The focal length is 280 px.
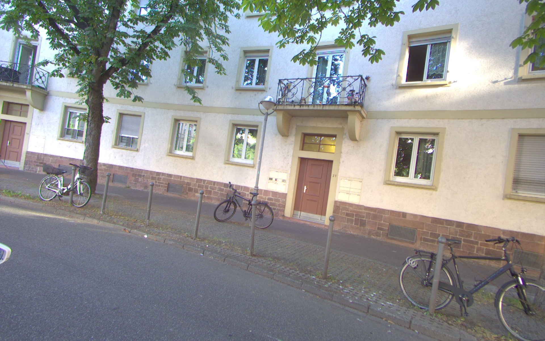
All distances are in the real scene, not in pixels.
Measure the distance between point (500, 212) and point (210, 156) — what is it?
9.97m

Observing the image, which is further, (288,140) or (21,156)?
(21,156)

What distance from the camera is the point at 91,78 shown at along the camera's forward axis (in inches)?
324

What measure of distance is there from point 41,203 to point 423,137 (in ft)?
36.6

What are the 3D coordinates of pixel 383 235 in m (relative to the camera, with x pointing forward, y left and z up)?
(8.80, -3.43, -1.73)

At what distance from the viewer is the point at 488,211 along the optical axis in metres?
7.46

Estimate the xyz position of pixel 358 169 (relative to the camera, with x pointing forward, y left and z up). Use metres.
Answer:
(9.46, -2.85, 0.29)

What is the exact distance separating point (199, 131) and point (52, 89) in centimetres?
826

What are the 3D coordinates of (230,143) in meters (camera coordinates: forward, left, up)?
(11.73, 1.82, 1.41)

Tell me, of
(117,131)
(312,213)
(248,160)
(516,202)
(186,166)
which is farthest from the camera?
(117,131)

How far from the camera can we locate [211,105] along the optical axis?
12.1 meters

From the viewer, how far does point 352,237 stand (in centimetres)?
872

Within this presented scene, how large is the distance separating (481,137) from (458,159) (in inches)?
30.7

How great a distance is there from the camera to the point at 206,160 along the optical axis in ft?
39.6

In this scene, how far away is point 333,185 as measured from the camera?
981 centimetres

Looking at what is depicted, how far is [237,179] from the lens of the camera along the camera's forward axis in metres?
11.5

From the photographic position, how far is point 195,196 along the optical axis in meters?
12.1

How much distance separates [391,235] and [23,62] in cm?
1957

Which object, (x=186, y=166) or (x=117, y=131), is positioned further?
(x=117, y=131)

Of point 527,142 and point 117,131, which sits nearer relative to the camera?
point 527,142

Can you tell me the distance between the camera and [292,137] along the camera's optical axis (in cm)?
1065

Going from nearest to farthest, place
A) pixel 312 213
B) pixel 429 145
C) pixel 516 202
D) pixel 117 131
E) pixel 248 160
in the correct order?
1. pixel 516 202
2. pixel 429 145
3. pixel 312 213
4. pixel 248 160
5. pixel 117 131

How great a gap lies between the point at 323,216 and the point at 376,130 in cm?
339
